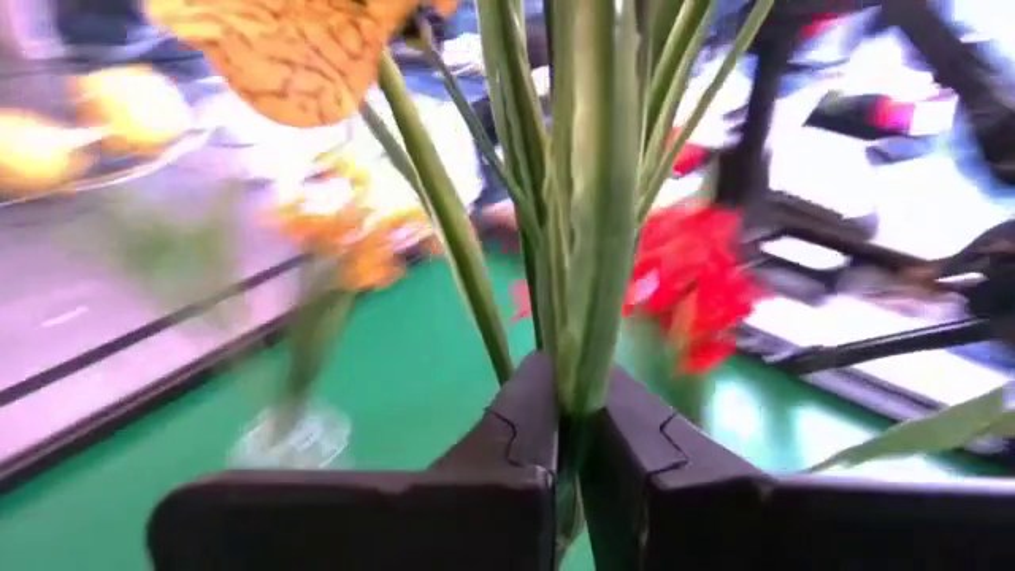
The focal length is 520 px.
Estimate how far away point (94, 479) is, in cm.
42.1
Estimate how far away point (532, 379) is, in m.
0.09
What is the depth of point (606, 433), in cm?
7.2
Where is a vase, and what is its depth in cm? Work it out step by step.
Position in the image: (305, 444)
Edges: (241, 436), (349, 436)
Span in pixels = 349 - 241 = 108 px
True span: about 9.7 cm
Distance = focal length * true span / span in pixels = 520 * 9.7 / 108 = 46.7 cm
